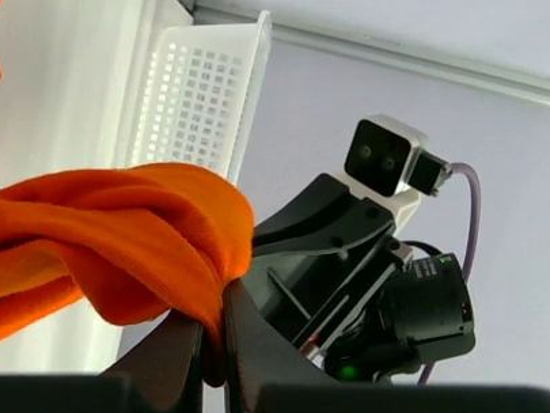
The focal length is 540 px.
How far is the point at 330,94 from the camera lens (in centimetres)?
78.1

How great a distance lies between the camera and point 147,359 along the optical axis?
84 mm

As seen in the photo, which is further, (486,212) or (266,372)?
(486,212)

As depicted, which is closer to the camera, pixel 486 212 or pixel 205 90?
pixel 205 90

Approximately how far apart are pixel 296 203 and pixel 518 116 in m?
0.58

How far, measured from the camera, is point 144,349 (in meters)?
0.09

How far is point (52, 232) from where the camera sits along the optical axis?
0.11m

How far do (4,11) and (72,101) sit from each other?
116 millimetres

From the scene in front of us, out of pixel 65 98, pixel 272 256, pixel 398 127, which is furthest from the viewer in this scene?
pixel 65 98

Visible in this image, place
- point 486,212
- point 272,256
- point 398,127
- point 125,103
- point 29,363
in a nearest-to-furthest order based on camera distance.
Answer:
point 272,256 < point 398,127 < point 29,363 < point 125,103 < point 486,212

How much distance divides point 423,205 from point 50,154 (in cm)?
57.8

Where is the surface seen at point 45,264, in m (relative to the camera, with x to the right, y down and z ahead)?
(-0.052, 0.013, 0.116)

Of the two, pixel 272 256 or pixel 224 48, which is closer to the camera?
pixel 272 256

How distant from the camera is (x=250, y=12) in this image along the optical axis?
69.9 centimetres

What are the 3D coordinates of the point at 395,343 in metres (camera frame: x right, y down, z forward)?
(0.085, 0.097, 0.386)

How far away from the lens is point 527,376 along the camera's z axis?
0.84 metres

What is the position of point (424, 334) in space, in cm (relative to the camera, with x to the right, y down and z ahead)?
(10.1, 8.8, 37.3)

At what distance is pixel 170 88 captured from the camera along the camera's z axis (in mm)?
544

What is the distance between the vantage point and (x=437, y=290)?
366 mm

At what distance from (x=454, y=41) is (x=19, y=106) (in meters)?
0.52

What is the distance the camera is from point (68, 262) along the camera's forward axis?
0.11 meters

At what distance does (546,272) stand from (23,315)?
0.82 meters

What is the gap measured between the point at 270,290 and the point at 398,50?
55.9 centimetres
